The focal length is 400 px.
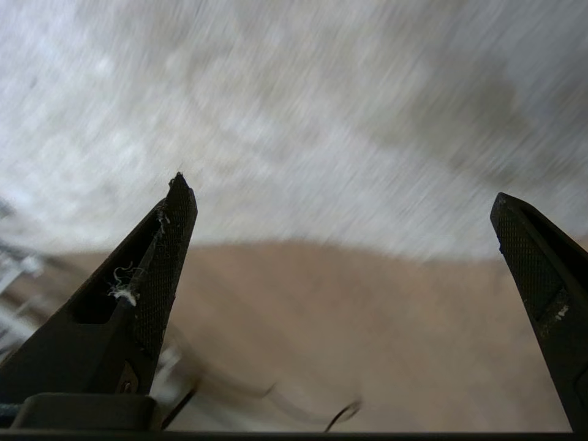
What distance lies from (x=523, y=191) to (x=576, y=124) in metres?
0.057

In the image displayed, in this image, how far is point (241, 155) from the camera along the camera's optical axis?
0.341m

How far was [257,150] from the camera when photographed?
0.327 meters

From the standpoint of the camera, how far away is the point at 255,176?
0.356m

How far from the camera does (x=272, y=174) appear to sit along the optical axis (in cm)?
34.6

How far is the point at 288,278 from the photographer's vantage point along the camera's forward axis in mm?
491

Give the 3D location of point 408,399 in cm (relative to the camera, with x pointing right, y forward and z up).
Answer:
(18.9, 64.1, -29.5)

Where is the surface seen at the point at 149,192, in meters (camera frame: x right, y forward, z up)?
(-0.162, 0.455, 0.032)

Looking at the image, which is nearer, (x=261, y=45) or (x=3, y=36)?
(x=261, y=45)

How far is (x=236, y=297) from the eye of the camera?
62.2cm

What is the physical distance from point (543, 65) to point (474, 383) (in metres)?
0.423

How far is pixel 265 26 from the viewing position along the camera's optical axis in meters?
0.239

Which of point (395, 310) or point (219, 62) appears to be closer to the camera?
point (219, 62)

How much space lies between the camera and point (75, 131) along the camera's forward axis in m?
0.422

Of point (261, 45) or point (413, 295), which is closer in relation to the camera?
point (261, 45)

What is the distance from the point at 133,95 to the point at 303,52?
16.6cm

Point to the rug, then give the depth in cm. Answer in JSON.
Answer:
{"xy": [286, 110], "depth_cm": 28.4}

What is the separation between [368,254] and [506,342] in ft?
0.565
